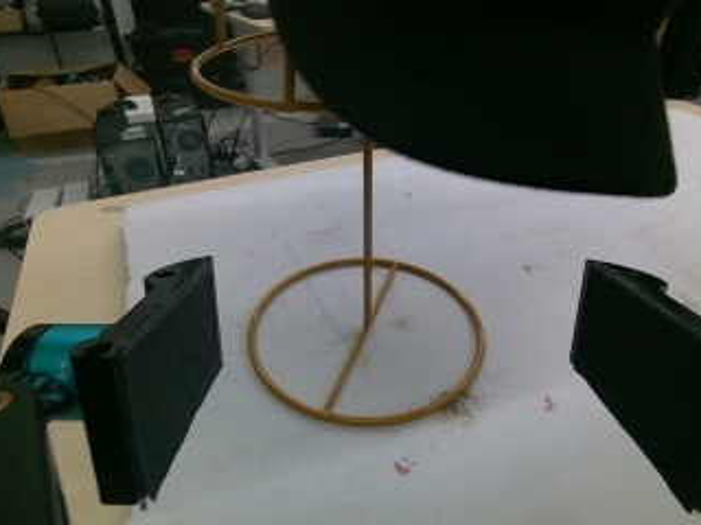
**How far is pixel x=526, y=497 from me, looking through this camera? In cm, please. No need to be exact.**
23 centimeters

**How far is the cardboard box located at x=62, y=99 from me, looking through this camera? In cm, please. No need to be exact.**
224 centimeters

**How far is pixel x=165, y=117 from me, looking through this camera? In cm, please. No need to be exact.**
166 centimeters

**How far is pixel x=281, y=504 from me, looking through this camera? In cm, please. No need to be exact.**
23 centimeters

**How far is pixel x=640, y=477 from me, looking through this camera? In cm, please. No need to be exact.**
24 centimeters

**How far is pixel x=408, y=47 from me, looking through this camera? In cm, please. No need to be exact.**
15 centimeters

